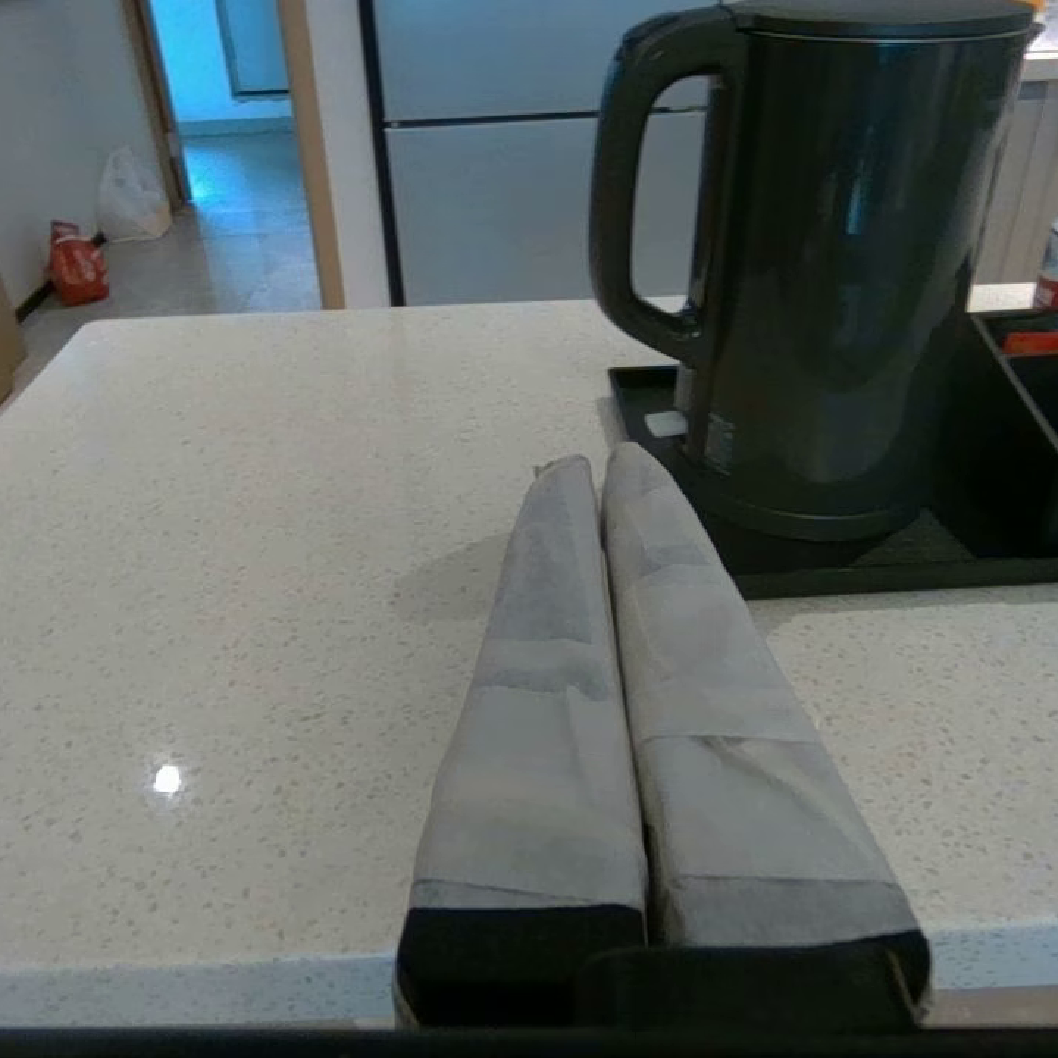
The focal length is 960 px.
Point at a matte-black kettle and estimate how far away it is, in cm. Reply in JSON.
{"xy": [864, 85], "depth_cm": 38.6}
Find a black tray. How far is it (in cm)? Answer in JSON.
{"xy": [955, 548], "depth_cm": 50.0}
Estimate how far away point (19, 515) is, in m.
0.556
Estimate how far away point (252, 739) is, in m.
0.404
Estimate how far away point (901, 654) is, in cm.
43.8
